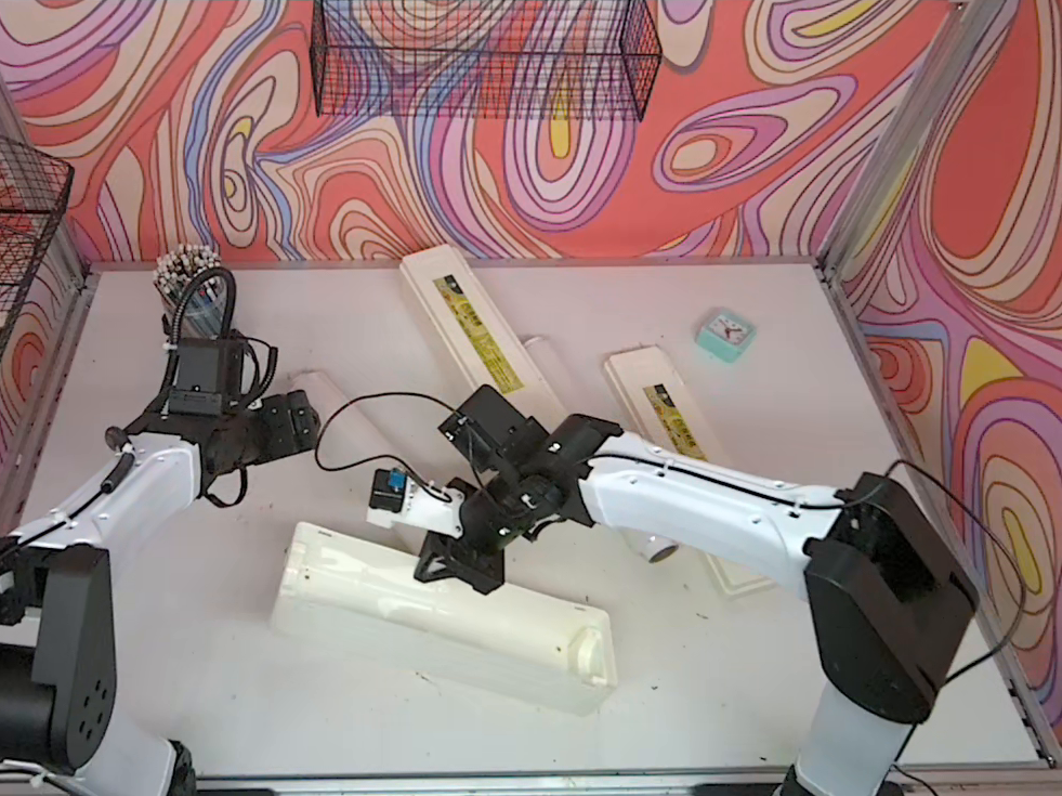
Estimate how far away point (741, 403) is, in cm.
107.8
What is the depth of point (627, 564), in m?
0.93
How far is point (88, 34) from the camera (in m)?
0.97
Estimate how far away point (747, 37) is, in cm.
99.4
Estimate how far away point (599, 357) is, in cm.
110.0
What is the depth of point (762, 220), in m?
1.22
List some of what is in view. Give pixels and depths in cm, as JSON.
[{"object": "small teal box", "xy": [724, 336], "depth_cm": 111.2}]
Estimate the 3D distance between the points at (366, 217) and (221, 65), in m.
0.30
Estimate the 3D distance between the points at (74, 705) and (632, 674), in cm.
60.0
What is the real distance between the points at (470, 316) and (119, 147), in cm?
54.1
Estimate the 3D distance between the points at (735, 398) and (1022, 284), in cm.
35.1
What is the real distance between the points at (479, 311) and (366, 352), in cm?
16.2
